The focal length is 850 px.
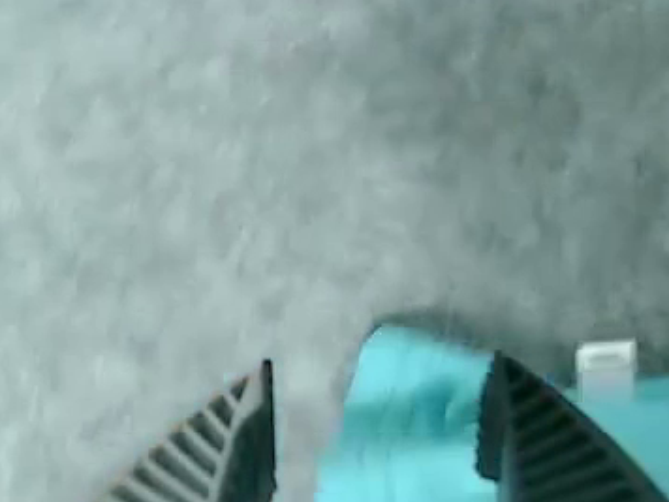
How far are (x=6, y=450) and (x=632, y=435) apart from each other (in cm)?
16.2

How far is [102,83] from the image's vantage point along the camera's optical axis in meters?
0.218

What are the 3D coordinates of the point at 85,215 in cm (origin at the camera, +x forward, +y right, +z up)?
(22.0, -6.4, 0.9)

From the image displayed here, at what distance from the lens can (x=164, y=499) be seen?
0.099 m

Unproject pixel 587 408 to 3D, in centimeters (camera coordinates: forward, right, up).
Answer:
(21.3, 6.3, -4.0)

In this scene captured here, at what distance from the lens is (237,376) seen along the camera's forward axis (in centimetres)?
21.9

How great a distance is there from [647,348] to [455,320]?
0.157ft

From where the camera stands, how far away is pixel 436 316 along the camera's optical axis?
21.4 cm

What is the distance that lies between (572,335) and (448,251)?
38 mm

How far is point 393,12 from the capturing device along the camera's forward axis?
21.2 centimetres

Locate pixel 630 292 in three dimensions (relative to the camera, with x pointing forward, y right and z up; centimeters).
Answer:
(21.1, 7.4, -1.0)

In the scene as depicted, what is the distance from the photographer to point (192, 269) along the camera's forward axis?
0.716ft

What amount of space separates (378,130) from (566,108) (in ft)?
0.153

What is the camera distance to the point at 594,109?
0.687 ft

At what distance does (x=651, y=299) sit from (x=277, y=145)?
10.1 centimetres

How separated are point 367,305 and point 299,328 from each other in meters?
0.018

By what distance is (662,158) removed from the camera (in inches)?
8.23

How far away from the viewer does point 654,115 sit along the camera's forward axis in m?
0.209
